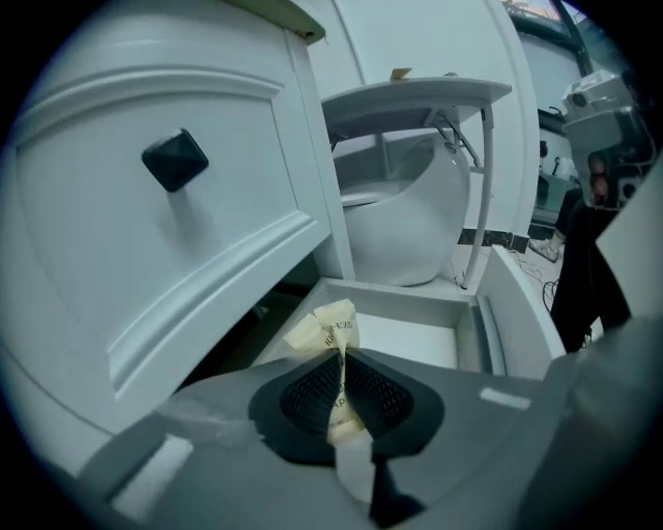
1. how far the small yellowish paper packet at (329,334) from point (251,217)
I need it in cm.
10.2 centimetres
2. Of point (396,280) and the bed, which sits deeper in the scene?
Bed not visible
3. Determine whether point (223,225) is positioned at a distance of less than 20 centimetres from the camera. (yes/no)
Yes
